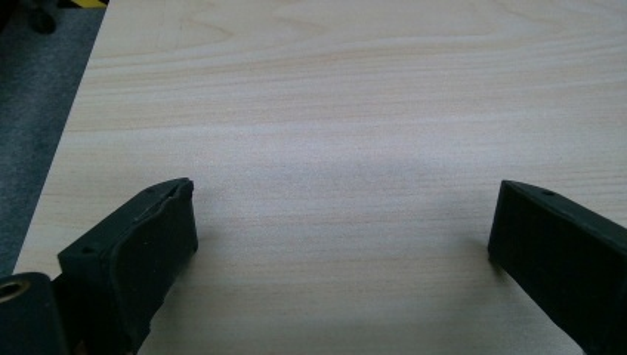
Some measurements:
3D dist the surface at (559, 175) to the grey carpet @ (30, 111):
117 centimetres.
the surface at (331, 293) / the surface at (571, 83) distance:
13 centimetres.
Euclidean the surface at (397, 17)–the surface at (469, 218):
10 centimetres.
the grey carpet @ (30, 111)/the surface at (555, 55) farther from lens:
The grey carpet @ (30, 111).
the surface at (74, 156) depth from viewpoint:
11 centimetres.
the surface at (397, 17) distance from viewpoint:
14 centimetres.
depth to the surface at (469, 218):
10 centimetres.
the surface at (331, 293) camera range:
9 centimetres.
